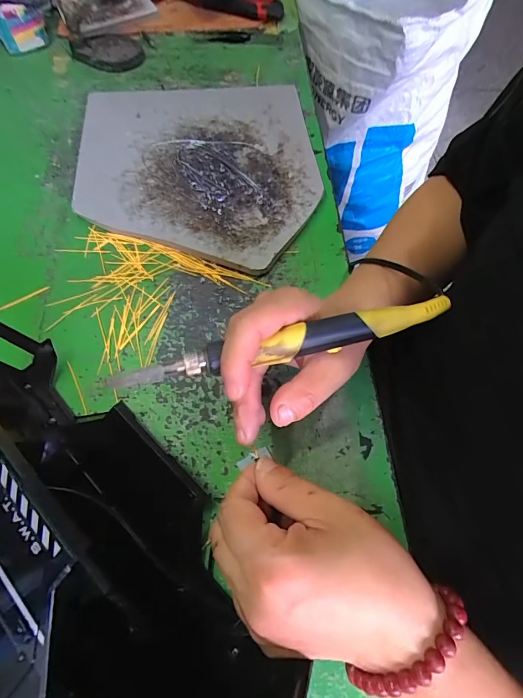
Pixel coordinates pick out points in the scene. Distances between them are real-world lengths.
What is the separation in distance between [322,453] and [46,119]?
50.6 cm

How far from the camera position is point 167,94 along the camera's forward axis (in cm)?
47.0

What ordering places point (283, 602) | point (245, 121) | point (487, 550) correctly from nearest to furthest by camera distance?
point (283, 602) → point (487, 550) → point (245, 121)

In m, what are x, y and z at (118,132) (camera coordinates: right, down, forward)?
(-0.165, -0.248, 0.429)

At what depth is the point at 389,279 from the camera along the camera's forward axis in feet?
0.908

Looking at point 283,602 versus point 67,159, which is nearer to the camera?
point 283,602

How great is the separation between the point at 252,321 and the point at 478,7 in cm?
66.4

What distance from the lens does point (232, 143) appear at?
418 millimetres

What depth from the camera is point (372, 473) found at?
10.86 inches

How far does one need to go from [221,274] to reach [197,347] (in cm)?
7.8

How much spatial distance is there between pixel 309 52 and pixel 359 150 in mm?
176

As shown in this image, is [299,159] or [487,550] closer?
[487,550]

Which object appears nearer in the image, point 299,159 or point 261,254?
point 261,254

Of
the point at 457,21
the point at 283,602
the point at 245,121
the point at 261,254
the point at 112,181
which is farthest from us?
the point at 457,21

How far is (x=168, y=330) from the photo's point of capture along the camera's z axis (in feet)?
1.065

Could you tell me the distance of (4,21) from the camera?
0.498m

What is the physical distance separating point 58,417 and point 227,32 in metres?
0.571

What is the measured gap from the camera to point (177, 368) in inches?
8.15

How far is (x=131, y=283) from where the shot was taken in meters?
0.344

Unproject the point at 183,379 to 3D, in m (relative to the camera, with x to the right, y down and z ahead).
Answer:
(-0.064, 0.025, 0.304)

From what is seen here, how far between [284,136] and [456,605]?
443 mm

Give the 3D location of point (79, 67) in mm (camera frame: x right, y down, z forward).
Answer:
(-250, -386, 513)

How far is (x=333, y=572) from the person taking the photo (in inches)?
6.35
